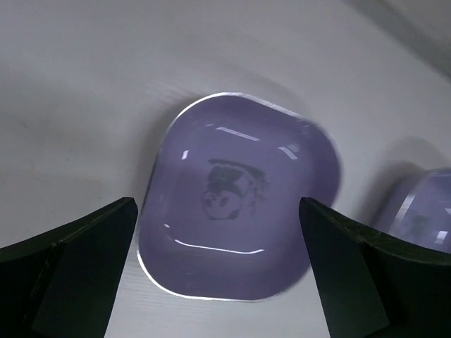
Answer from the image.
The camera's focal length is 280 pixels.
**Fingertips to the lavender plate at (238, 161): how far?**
70 millimeters from the fingertips.

